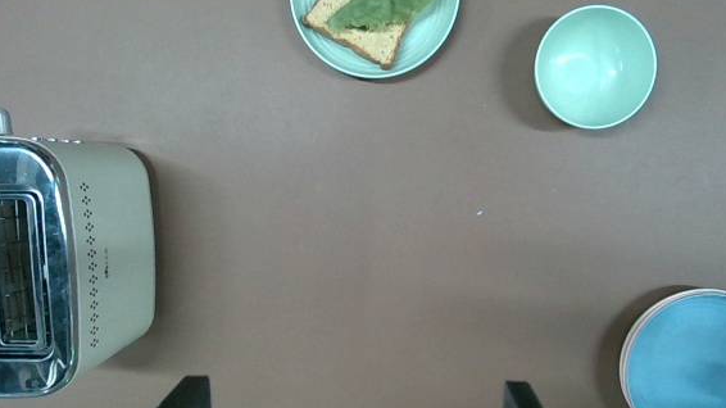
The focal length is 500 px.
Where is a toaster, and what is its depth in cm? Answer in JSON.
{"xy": [64, 214], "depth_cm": 46.0}
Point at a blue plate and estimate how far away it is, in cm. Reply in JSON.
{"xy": [708, 361], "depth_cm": 61.3}
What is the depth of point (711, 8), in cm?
58.8
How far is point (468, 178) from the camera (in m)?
0.617
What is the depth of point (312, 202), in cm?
62.5
